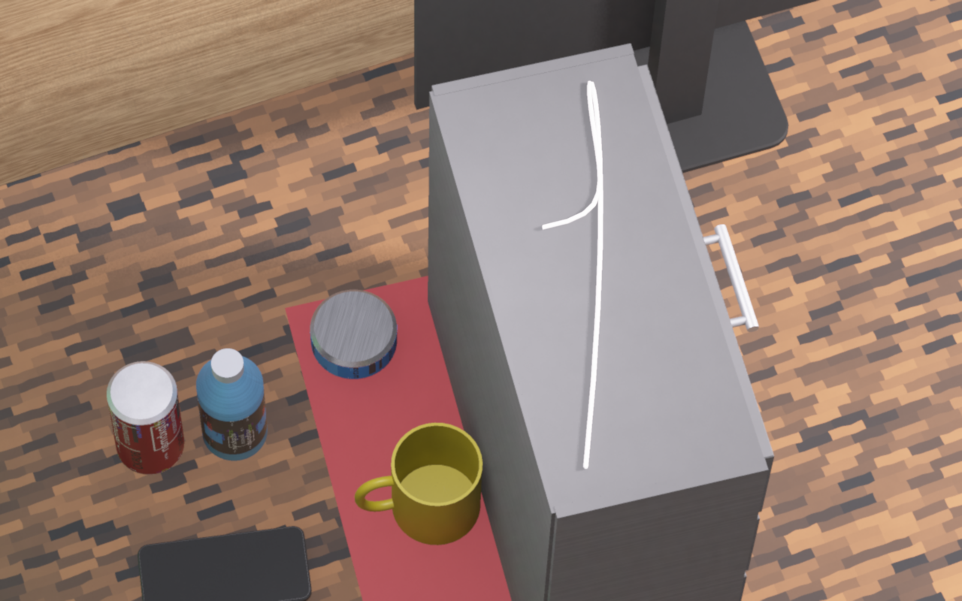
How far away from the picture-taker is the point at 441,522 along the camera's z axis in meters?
3.194

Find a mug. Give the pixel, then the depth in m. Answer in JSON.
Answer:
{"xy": [431, 484], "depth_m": 3.266}

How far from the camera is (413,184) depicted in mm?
3421

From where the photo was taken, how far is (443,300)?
10.610 ft

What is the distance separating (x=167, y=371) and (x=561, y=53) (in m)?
0.498

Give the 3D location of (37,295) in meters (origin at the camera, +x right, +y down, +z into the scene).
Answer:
(-0.438, -0.005, 3.356)

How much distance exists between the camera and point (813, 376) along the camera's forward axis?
10.928 ft

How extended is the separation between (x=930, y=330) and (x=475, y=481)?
0.507 m

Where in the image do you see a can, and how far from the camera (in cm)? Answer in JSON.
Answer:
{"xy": [146, 418], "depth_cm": 316.3}

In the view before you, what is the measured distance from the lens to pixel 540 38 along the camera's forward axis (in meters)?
3.268

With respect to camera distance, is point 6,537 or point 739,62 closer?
point 6,537

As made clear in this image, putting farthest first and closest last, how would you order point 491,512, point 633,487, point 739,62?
1. point 739,62
2. point 491,512
3. point 633,487

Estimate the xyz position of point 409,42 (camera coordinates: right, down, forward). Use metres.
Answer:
(-0.095, -0.344, 4.513)

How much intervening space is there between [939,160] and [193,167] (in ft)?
2.483

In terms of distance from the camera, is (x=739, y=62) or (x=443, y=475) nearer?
(x=443, y=475)

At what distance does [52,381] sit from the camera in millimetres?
3314

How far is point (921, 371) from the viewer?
3.336 metres

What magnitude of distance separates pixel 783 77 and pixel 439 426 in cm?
57.2

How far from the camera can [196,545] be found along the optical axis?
10.592ft
